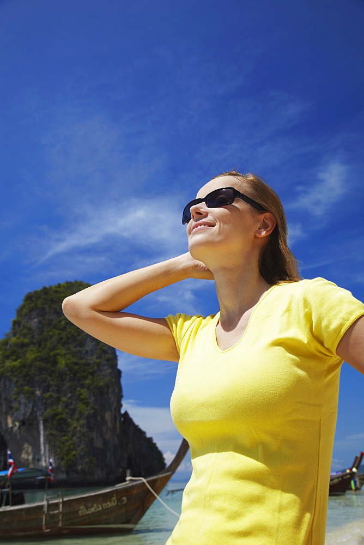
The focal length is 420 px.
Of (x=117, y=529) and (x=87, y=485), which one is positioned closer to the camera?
(x=117, y=529)

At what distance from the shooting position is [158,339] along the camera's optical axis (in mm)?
1224

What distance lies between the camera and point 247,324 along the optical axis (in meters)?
1.00

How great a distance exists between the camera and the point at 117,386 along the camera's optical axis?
4769 cm

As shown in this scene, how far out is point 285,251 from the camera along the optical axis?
1170 mm

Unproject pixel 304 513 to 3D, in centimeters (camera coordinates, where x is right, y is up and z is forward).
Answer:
(23, -45, 78)

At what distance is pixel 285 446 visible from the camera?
0.81m

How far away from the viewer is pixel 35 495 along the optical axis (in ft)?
147

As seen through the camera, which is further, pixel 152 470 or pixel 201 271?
pixel 152 470

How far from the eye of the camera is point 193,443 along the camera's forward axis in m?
0.95

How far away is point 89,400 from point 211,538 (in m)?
46.8

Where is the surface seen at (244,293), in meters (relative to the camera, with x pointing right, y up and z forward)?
(0.16, -0.05, 1.09)

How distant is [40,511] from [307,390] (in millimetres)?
10764

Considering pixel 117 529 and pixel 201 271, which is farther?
pixel 117 529

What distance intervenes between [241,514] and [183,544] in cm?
14

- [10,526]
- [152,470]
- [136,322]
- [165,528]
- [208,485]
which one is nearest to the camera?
[208,485]

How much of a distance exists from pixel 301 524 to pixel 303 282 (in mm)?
475

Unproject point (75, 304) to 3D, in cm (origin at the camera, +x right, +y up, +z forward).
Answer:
(-33, -10, 131)

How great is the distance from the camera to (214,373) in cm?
92

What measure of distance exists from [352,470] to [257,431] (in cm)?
2575

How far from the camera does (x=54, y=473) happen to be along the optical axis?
41.1 m

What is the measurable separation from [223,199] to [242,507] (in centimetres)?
73

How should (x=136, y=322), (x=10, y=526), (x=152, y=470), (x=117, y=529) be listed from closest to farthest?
(x=136, y=322) → (x=10, y=526) → (x=117, y=529) → (x=152, y=470)
